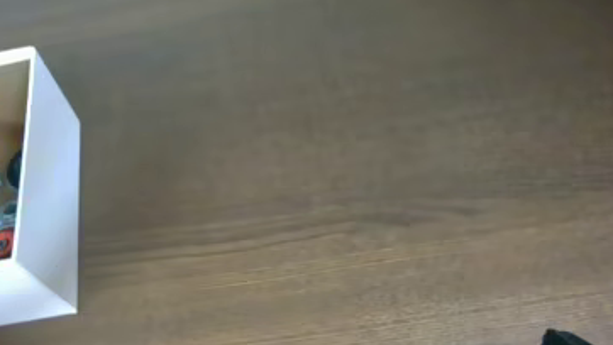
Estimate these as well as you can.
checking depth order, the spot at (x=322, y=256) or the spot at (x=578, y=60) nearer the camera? the spot at (x=322, y=256)
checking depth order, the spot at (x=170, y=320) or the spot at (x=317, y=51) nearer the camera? the spot at (x=170, y=320)
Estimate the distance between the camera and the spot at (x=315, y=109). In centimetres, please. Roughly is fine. about 50 centimeters
